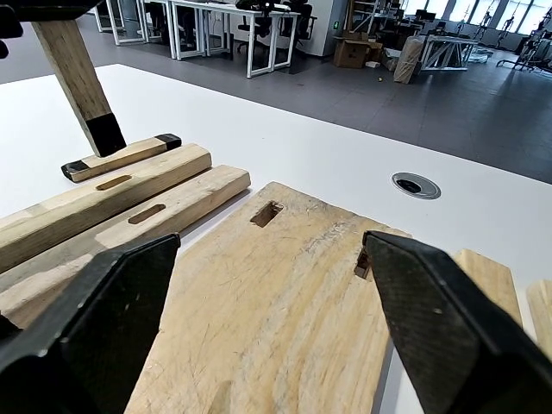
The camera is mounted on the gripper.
Question: How far away does the spot at x=334, y=255 sit from the point where this was shot? Give it in cm.
Answer: 19.2 centimetres

Question: Range to the short black-tipped crossbar at x=81, y=68? Give it in cm.
Answer: 18.0 centimetres

Question: camera to the spot at x=409, y=187 longer than camera to the spot at x=174, y=130? Answer yes or no.
Answer: No

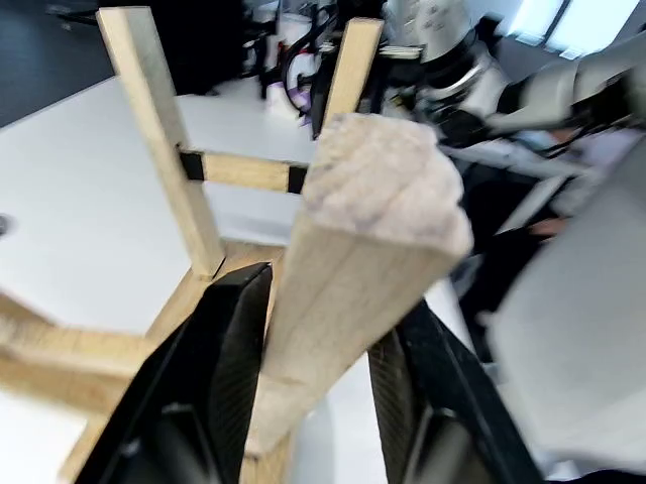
Question: How far away does the spot at x=260, y=347 sit from the point where this was shot? Give it in cm.
Answer: 8.3 centimetres

Question: Range to the spot at x=598, y=91? Give it in cm.
Answer: 27.9 centimetres

Question: camera to the spot at x=452, y=108 longer than camera to the spot at x=432, y=138? Answer yes or no.
Answer: Yes

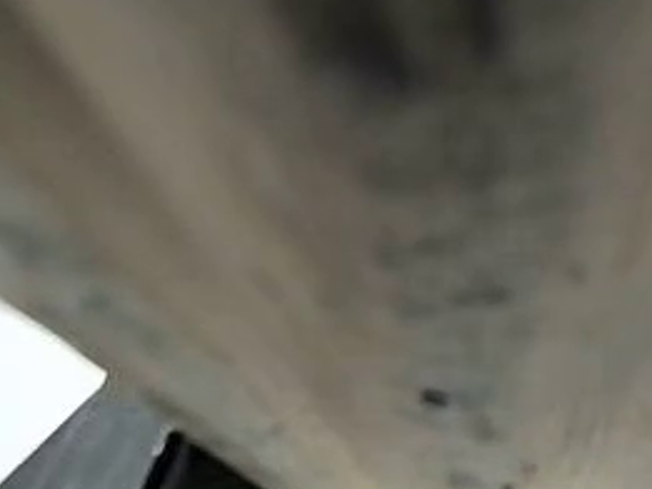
Question: How far away does the spot at x=405, y=36 sit from the point where this was shot? Give it in cm.
Answer: 3.3 centimetres

Question: Range to the spot at x=158, y=153? Give it in cm.
Answer: 4.4 centimetres

Question: camera to the spot at x=56, y=447 longer than camera to the spot at x=520, y=238? Answer yes or no.
Answer: Yes

